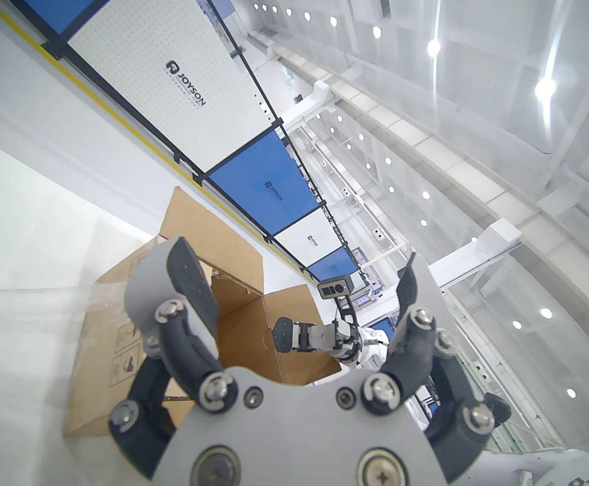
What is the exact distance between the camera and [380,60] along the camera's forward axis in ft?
15.973

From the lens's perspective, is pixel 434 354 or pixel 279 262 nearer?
pixel 434 354

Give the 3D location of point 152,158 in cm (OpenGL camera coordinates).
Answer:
(-129.7, 74.8, -187.1)

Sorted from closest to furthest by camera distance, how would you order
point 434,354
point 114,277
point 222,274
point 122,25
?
point 434,354, point 114,277, point 222,274, point 122,25

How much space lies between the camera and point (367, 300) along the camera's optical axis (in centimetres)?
573.3

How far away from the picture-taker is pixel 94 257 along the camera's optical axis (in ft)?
1.271

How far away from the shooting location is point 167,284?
0.267 ft

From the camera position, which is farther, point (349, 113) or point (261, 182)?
point (349, 113)

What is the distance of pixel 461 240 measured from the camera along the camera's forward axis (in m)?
5.324

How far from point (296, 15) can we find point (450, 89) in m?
4.643

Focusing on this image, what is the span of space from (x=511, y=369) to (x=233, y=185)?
24.473 ft

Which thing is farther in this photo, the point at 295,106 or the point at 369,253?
the point at 369,253

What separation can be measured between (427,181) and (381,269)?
261.9cm

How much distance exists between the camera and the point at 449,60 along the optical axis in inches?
146.31

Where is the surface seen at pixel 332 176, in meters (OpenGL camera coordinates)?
(1.027, 2.067, -6.844)

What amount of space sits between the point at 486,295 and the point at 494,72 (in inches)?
203.68

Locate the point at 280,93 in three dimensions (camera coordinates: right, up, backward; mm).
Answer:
(-513, 3886, -5570)

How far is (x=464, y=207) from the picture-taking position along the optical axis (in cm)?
465.8

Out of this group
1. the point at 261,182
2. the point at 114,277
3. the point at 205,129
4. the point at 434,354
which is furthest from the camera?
the point at 261,182

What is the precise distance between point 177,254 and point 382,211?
7.241m

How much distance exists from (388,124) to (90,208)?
20.368 feet

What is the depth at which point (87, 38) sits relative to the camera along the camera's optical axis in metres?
1.370

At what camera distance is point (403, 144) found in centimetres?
541.5
